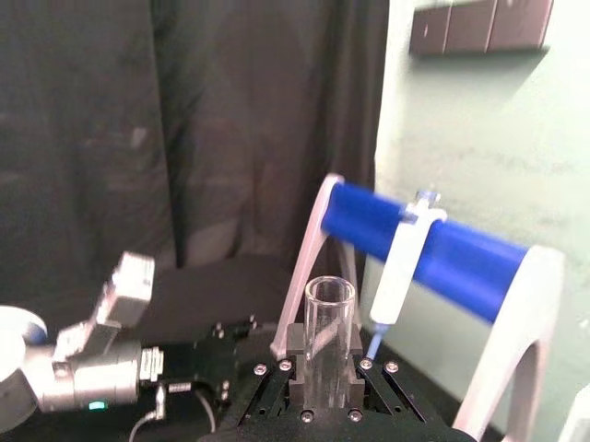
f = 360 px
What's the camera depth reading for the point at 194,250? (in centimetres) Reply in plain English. The depth is 81.0cm.
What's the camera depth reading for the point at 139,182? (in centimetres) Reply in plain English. The depth is 69.5cm.
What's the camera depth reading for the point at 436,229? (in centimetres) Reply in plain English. The depth is 35.9cm.
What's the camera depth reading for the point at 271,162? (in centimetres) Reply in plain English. The depth is 81.1cm.
